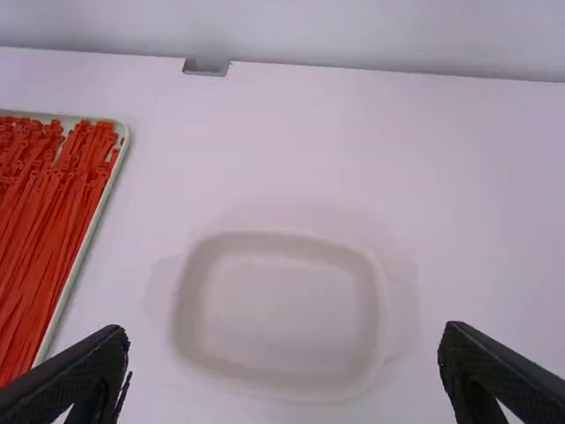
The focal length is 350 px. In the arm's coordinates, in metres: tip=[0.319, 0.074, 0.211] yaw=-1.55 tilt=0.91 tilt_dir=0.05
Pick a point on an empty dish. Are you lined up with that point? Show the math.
Empty dish: pixel (282, 241)
Where the gripper would land, going straight down: (301, 371)
Offset right in the image ≈ -0.014 m
Offset up in the image ≈ 0.118 m
Image right, in the arm's axes = (cos(yaw), sin(yaw)) = (cos(-1.55), sin(-1.55)) = (0.021, -1.000)
Image up, in the arm's axes = (-sin(yaw), cos(yaw)) = (1.000, 0.021)
Move = offset right * image right + offset up * image up = -0.014 * (0.021, -1.000) + 0.118 * (1.000, 0.021) = (0.118, 0.016) m
New position = tip + move = (0.319, 0.074) + (0.118, 0.016) = (0.437, 0.090) m
Length of the move = sqrt(0.118^2 + 0.016^2) = 0.119 m
Lined up (within 0.02 m)? 0.119 >= 0.02, so no
